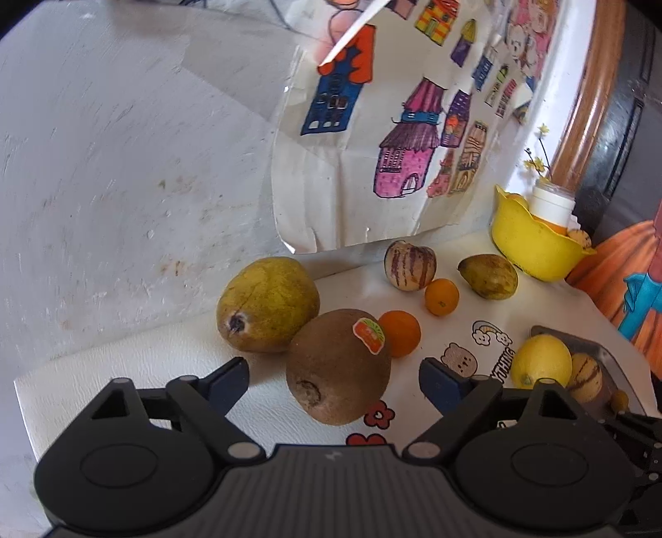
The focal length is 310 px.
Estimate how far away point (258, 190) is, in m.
0.171
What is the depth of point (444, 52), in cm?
18.0
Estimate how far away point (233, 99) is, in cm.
12.4
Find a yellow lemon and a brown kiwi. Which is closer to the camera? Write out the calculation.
Yellow lemon: at (543, 355), depth ≈ 19.0 cm
Brown kiwi: at (339, 359), depth ≈ 13.3 cm
Compare the depths: 13.3 < 19.0
Closer: brown kiwi
